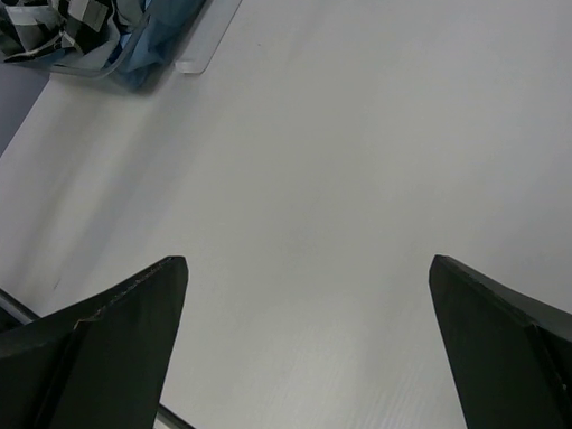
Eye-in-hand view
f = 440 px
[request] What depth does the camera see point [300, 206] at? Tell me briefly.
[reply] Roughly 45.7 cm.
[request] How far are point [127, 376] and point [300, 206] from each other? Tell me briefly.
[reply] It comes to 35.7 cm.
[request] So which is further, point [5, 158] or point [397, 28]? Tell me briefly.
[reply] I think point [5, 158].
